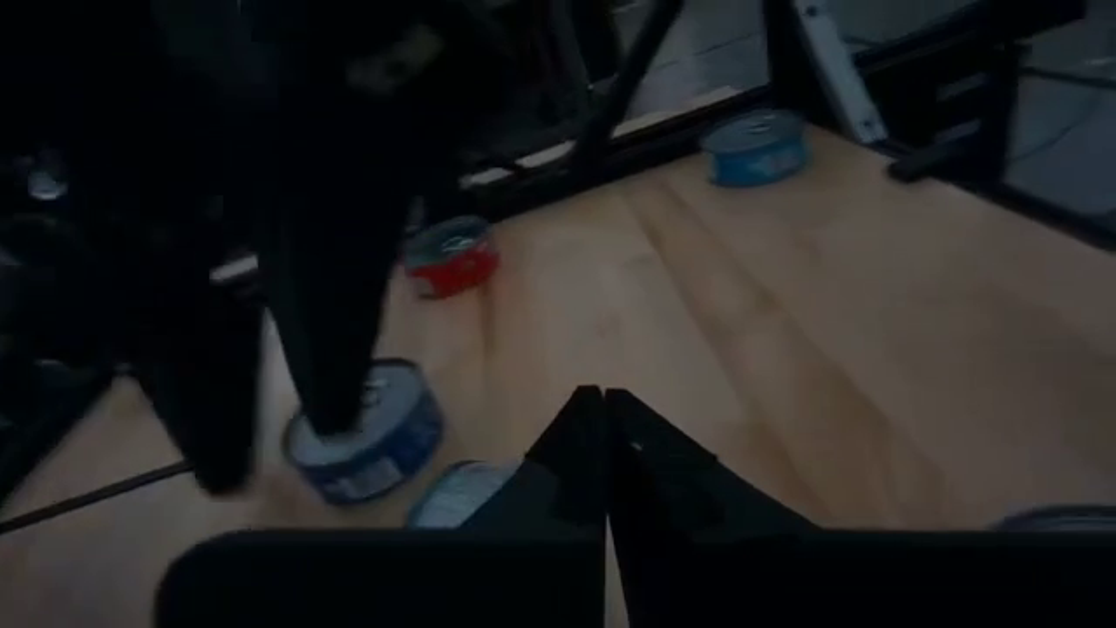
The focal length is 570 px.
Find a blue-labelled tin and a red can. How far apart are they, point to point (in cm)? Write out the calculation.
Blue-labelled tin: at (757, 150), depth ≈ 44.3 cm
Red can: at (450, 259), depth ≈ 45.0 cm
Gap in the image plane ≈ 25.7 cm
Depth gap = 45.0 - 44.3 = 0.7 cm
Total distance = √(gap in the image plane² + depth gap²) = √(25.7² + 0.7²) = 25.7 cm
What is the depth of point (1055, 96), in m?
1.95
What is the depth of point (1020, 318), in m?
0.26
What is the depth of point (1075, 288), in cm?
26.7
